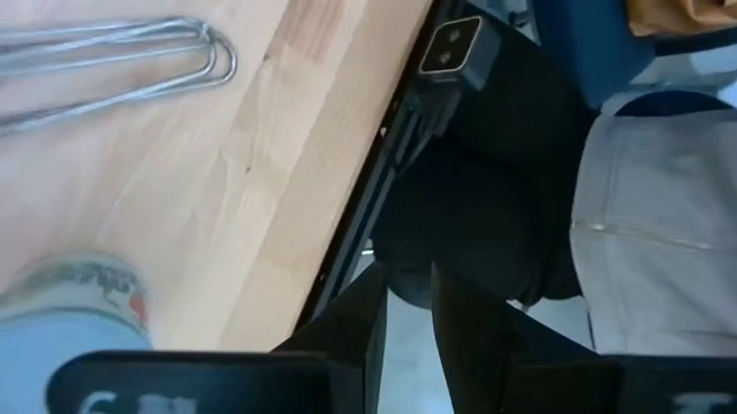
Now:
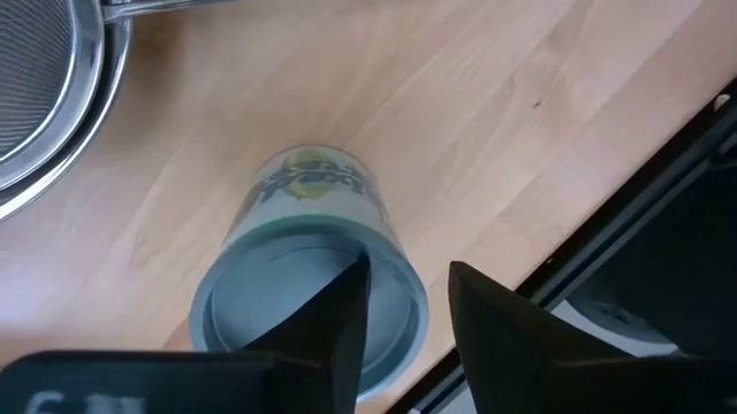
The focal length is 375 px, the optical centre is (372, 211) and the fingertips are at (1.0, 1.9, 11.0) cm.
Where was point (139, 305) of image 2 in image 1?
out of view
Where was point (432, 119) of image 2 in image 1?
[164, 202]
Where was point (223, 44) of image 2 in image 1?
out of view
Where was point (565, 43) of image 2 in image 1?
[251, 123]
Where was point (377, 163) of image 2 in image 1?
[128, 251]
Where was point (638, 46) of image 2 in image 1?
[305, 112]
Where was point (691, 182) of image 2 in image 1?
[390, 184]
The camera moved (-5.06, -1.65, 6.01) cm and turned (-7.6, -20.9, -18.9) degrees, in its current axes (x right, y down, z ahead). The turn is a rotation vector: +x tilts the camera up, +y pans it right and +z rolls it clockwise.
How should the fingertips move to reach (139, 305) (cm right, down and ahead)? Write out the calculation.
Match in image 1: out of view, so can't triangulate
Depth ~ 18.5 cm
Right of the camera = (x - centre x) * depth / focal length = (139 - 372) * 18.5 / 375 = -11.5 cm
Down from the camera = (y - centre y) * depth / focal length = (305 - 211) * 18.5 / 375 = 4.6 cm
Offset = (right, down, depth) - fingertips = (-11.5, 4.6, 18.5) - (1.0, 1.9, 11.0) = (-12.5, 2.7, 7.5) cm
Between the fingers? no
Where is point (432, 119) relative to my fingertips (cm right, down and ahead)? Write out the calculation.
Match in image 1: (164, 202)
Lens distortion: small
Corrected for the turn = (164, 202) rotated by (7.6, 20.9, 18.9) degrees = (334, 116)
Shift in x = 334 - 432 = -98 px
Pixels from centre = 334 - 372 = -38 px
Depth = (focal length * move right - pixels from centre * move ahead) / shift = (375 * (-5.06) - (-38) * 6.01) / (-98) = (-1897.5 - (-228.38)) / (-98) = -1669.12 / (-98) = 17.0 cm
Right of the camera = (x - centre x) * depth / focal length = (432 - 372) * 17.0 / 375 = 2.7 cm
Down from the camera = (y - centre y) * depth / focal length = (119 - 211) * 17.0 / 375 = -4.2 cm
Offset = (right, down, depth) - fingertips = (2.7, -4.2, 17.0) - (1.0, 1.9, 11.0) = (1.7, -6.1, 6.0) cm
Between the fingers? no
